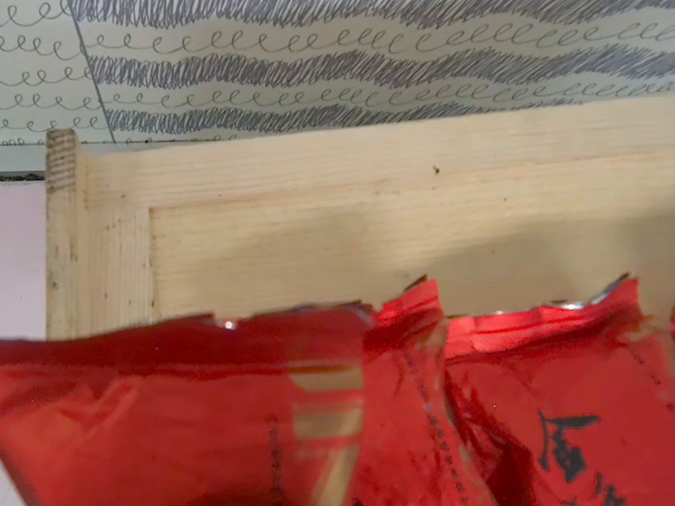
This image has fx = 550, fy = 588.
Give the depth of the corner post at (x=62, y=233) relative to the camera.
A. 13.5 centimetres
B. 45.2 centimetres
C. 24.7 centimetres
D. 83.0 centimetres
A. 13.5 centimetres
Give the depth of point (x=650, y=210) relative to the camera.
A. 33.1 centimetres
B. 19.4 centimetres
B. 19.4 centimetres
Give the depth of point (x=216, y=62) relative to the camera.
A. 34.1 centimetres
B. 61.0 centimetres
A. 34.1 centimetres
Give the depth of point (x=336, y=14) relative to the camera.
A. 32.2 centimetres
B. 21.2 centimetres
A. 32.2 centimetres
Give the depth of point (x=111, y=266) relative to the camera.
A. 7.2 centimetres
B. 14.9 centimetres
B. 14.9 centimetres
Give the depth of point (x=472, y=382) relative to the camera.
A. 6.0 centimetres
B. 9.3 centimetres
C. 14.6 centimetres
D. 22.8 centimetres
C. 14.6 centimetres
What's the distance to point (x=436, y=200) from the camera position?
A. 11.9 centimetres
B. 27.5 centimetres
C. 18.1 centimetres
C. 18.1 centimetres
What depth would a depth sensor at the camera report for point (x=262, y=299)?
A. 7.6 centimetres
B. 16.0 centimetres
B. 16.0 centimetres
